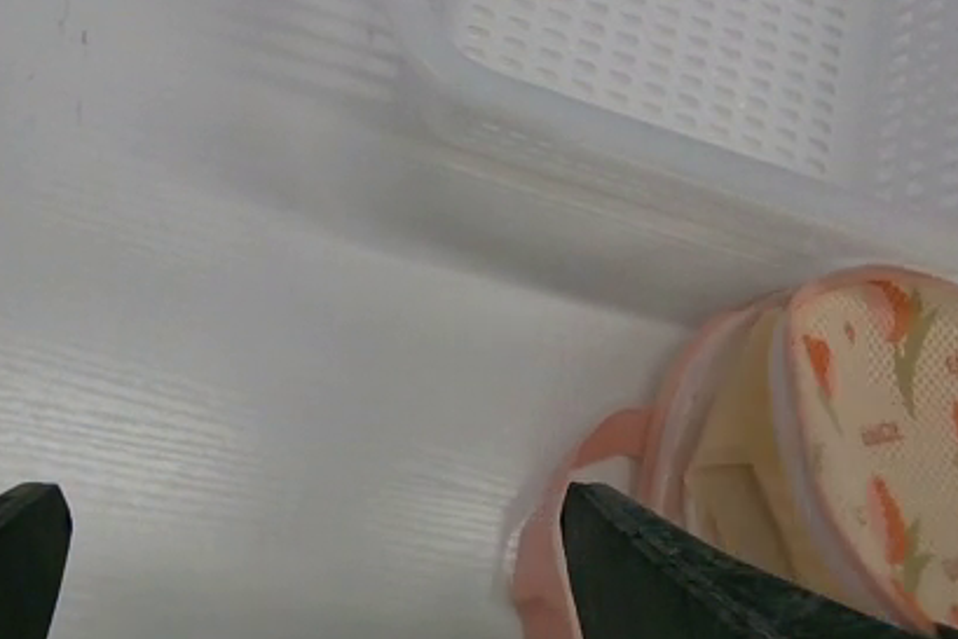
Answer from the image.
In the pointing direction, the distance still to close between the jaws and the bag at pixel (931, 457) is 11.2 cm.
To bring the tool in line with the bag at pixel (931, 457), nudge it right.
